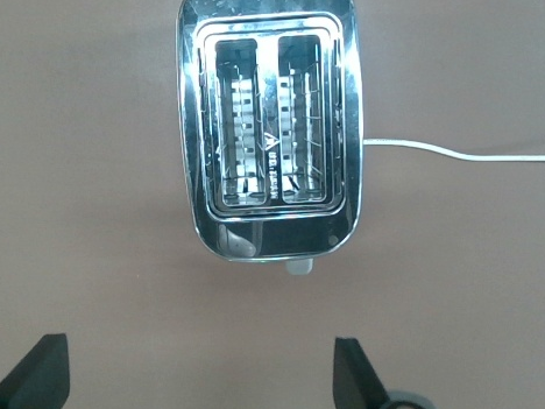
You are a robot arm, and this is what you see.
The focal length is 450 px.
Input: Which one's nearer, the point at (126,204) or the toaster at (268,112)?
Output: the toaster at (268,112)
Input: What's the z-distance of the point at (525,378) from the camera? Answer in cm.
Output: 65.0 centimeters
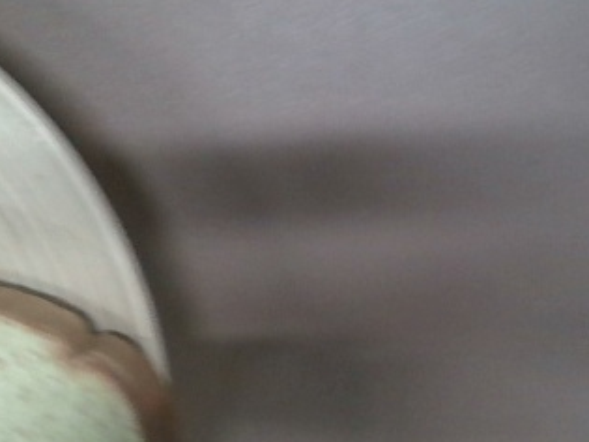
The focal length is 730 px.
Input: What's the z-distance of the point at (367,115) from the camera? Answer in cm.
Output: 24.7 centimeters
